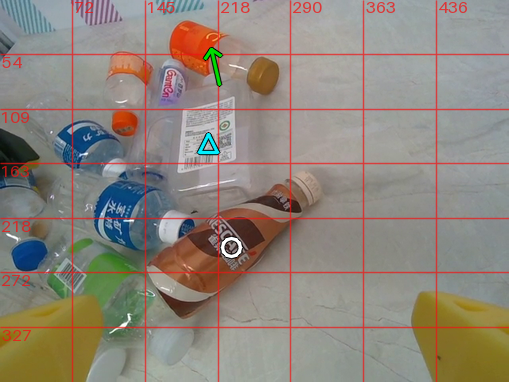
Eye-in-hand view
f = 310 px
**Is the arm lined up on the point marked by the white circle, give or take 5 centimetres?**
No.

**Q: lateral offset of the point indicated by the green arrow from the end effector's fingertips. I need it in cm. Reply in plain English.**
Around 5.1 centimetres left.

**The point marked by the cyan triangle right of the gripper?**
No.

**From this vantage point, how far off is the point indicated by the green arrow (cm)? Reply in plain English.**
Maybe 37.5 centimetres.

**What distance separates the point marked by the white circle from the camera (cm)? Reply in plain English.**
Its depth is about 24.5 centimetres.

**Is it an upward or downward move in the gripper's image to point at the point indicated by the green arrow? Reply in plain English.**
Move up in the image.

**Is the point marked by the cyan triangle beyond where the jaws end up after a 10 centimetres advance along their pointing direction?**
Yes.

